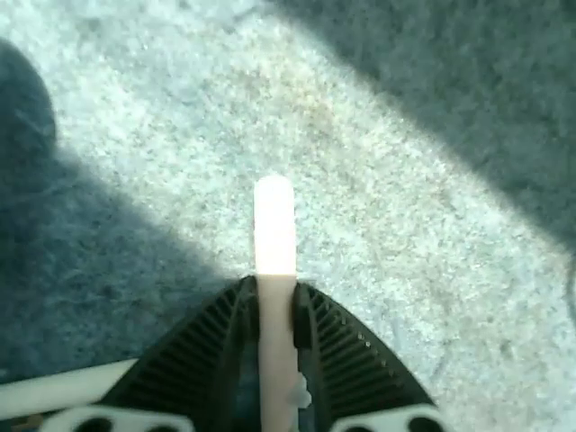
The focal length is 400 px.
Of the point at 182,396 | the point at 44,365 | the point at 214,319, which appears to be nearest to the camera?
the point at 182,396

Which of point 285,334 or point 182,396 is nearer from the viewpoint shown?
point 182,396

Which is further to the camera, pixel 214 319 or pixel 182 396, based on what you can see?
pixel 214 319

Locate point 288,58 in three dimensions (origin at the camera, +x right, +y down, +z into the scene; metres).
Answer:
(-0.003, -0.043, 0.111)

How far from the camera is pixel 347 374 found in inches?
3.44

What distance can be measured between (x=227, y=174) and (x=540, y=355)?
0.383 ft

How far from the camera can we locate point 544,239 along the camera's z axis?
0.411 feet

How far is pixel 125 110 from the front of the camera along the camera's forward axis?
0.112 m

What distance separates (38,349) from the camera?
125 millimetres

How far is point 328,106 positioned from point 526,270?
0.080m

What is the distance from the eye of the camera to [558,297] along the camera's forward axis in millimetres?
130

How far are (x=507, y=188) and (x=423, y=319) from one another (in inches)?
1.87

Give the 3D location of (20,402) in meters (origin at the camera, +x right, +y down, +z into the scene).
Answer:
(-0.084, 0.056, 0.121)

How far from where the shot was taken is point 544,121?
11.8 centimetres

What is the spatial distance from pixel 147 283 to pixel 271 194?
0.152 ft

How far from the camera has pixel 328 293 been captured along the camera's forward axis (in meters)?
0.126

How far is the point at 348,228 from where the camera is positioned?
12.2 centimetres

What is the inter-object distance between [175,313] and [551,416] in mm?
132

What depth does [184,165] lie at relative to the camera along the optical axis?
11.6 cm

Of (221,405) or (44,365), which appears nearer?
(221,405)

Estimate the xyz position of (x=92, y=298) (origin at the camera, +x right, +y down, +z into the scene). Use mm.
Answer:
(-62, 25, 123)

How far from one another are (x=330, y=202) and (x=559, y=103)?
0.071 meters

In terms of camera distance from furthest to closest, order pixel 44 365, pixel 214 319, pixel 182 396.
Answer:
pixel 44 365
pixel 214 319
pixel 182 396
